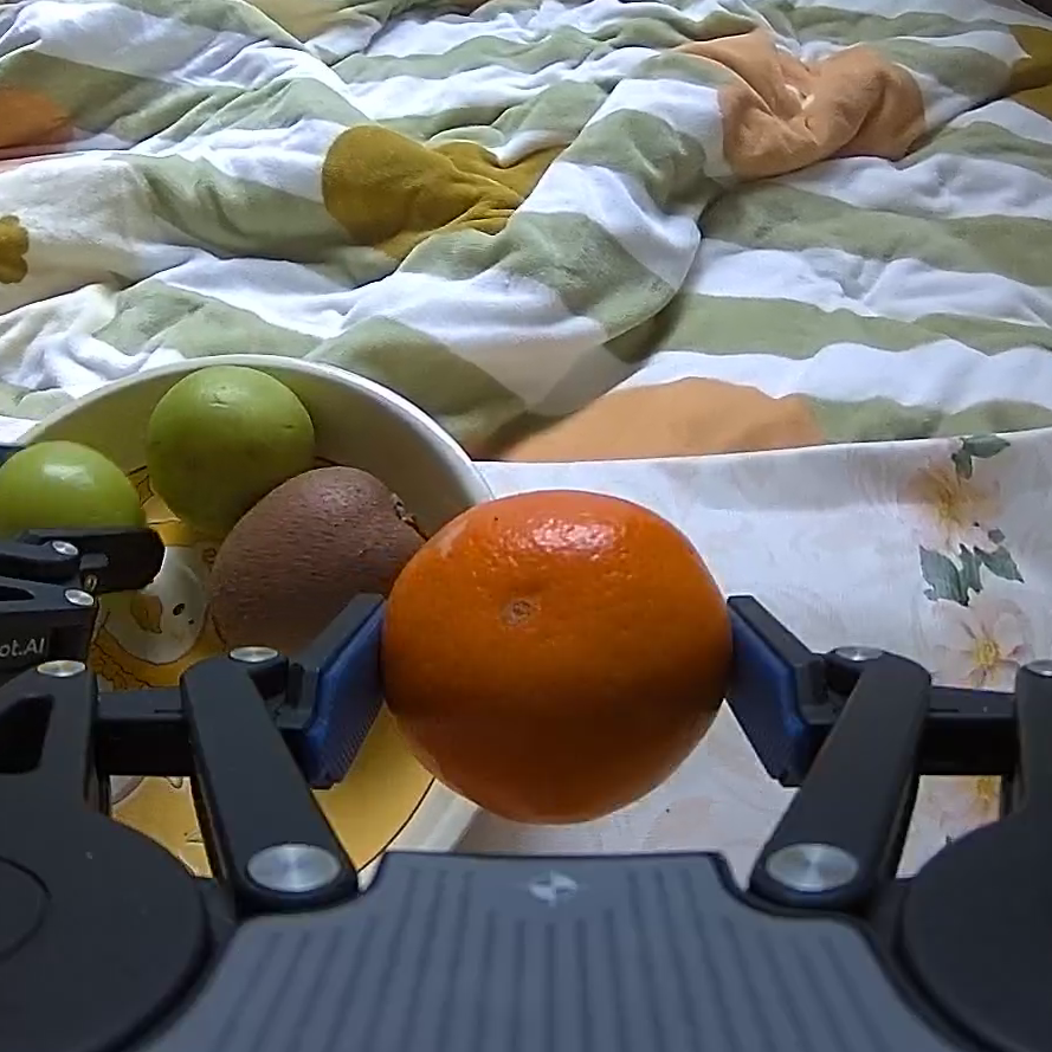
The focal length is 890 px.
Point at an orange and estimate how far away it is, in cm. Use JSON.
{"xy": [553, 639], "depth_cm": 11.0}
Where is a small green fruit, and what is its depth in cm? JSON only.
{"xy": [231, 431], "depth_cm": 23.6}
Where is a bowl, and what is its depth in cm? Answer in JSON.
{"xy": [153, 634], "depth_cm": 24.1}
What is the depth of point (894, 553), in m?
0.26
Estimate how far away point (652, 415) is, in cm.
47.6
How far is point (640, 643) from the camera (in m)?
0.11
